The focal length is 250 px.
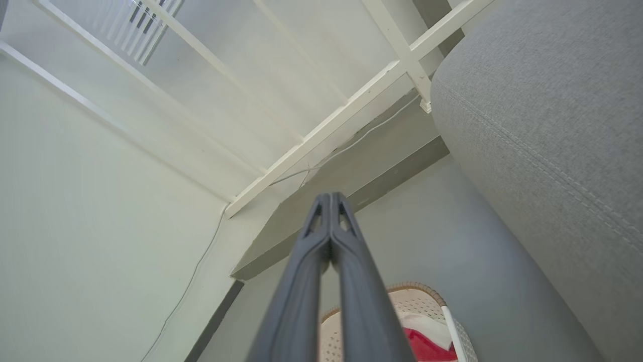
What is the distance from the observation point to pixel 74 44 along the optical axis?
700 mm

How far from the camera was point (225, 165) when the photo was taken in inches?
38.43

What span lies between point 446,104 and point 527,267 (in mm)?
314

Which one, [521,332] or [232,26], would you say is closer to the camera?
[521,332]

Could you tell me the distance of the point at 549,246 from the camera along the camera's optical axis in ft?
0.663

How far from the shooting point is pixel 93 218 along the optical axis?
2.484 ft

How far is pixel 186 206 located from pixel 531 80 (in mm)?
1001

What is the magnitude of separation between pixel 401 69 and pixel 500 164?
522 mm

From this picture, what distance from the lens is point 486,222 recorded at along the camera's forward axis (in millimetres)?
496

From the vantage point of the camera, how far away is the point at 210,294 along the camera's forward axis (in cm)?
97.1

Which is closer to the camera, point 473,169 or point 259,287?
point 473,169

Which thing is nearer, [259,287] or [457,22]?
[457,22]

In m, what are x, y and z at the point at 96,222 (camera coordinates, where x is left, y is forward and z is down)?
(0.727, 0.762, 0.134)

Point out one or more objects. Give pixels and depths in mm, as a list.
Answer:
- basket (417,298): 400 mm

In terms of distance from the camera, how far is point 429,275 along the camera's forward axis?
0.515 m

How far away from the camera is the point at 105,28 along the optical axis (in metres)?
0.692

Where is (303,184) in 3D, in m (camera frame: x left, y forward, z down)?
(0.077, 1.066, 0.015)

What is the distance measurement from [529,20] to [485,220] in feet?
1.230
